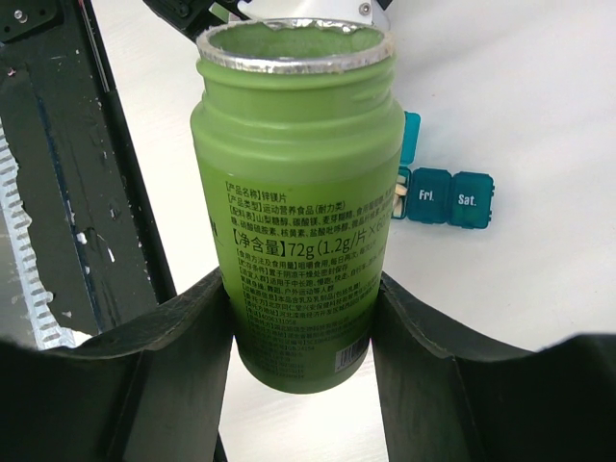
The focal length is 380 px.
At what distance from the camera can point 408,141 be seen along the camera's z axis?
0.266m

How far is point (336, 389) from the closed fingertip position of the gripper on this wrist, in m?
0.188

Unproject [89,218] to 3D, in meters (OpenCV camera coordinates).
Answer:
(-0.201, -0.012, 0.342)

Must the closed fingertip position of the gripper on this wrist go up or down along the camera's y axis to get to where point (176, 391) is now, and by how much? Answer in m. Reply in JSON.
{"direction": "down", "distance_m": 0.017}

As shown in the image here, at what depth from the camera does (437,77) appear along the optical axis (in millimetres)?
299

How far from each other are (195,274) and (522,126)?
28.9 centimetres

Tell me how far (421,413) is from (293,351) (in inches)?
1.56

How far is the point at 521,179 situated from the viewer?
0.285m

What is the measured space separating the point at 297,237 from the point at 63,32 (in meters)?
0.407

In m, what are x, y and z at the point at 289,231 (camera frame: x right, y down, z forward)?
(-0.004, 0.000, 0.081)

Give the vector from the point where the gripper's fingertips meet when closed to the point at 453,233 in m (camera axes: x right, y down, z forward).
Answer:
(0.115, -0.016, 0.142)

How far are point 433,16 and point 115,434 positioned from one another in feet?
1.125

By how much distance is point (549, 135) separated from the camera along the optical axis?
11.14 inches

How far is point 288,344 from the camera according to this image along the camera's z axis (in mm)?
104

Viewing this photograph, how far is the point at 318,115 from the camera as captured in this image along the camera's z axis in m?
0.069

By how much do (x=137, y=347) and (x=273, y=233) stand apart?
35mm

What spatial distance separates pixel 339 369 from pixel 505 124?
256 millimetres

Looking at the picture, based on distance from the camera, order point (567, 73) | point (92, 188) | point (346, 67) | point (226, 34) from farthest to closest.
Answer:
1. point (92, 188)
2. point (567, 73)
3. point (226, 34)
4. point (346, 67)

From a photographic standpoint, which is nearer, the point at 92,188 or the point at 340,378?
the point at 340,378

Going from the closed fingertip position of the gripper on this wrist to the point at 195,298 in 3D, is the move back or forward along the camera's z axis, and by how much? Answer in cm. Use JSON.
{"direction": "back", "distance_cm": 4.3}

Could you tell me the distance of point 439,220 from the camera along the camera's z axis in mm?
271

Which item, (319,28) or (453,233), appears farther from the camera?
(453,233)

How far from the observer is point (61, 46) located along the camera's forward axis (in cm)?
35.6

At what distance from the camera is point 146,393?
0.067 meters

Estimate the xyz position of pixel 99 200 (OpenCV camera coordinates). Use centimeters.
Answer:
(-19.2, -2.7, 34.2)

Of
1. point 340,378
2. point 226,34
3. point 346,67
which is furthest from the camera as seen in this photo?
point 340,378

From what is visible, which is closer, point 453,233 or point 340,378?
point 340,378
